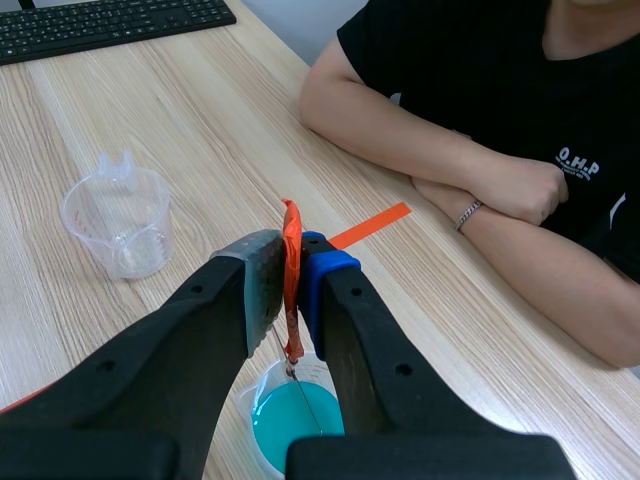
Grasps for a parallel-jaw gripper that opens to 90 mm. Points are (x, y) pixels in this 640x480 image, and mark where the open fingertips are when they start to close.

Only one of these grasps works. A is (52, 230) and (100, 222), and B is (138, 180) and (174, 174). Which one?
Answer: A

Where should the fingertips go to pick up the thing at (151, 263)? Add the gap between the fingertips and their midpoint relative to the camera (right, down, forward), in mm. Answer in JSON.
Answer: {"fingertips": [[149, 214], [187, 206]], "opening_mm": 38, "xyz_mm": [-163, -29, 403]}

